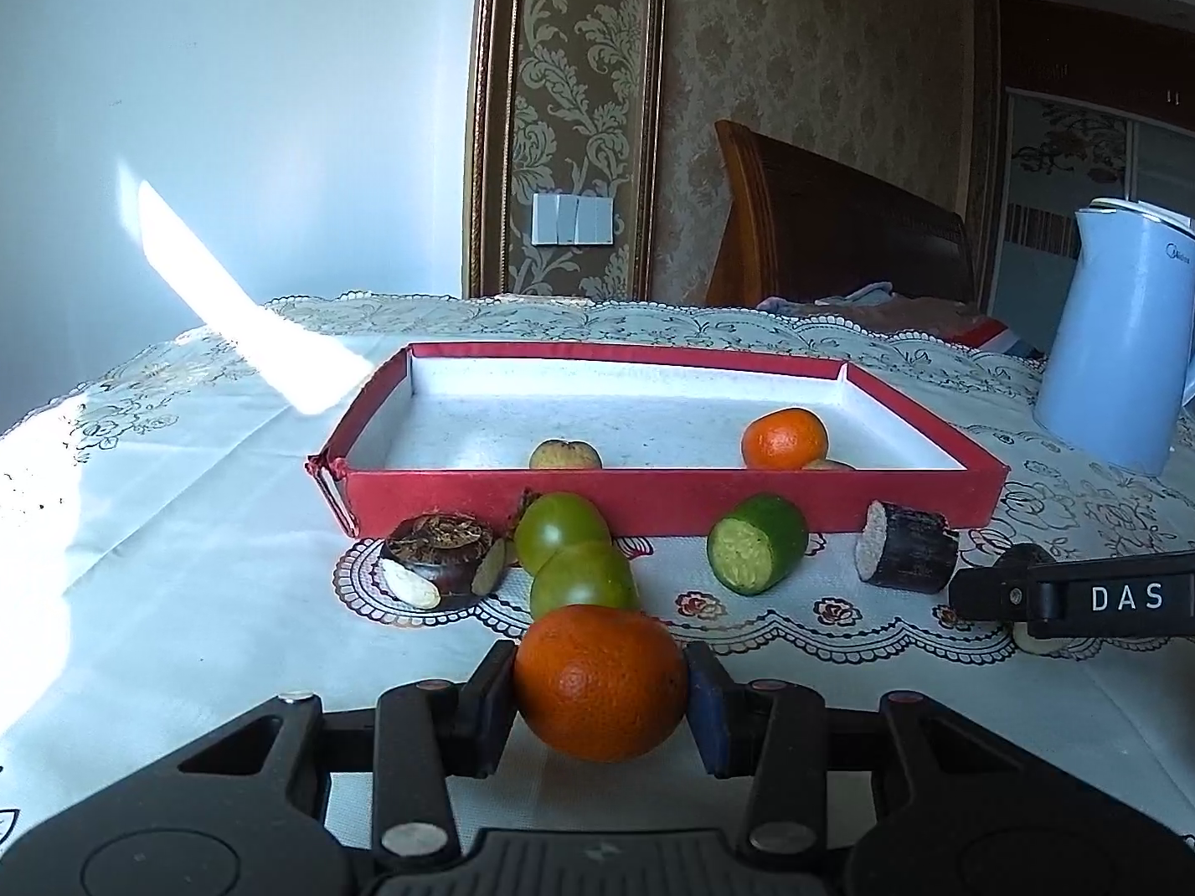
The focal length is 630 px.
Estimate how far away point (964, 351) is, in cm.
68.1
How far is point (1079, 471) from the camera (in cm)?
37.3
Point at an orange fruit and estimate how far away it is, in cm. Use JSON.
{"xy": [600, 678], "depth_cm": 12.6}
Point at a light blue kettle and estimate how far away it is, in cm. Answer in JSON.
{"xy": [1125, 364], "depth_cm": 38.0}
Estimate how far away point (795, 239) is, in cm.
132.9
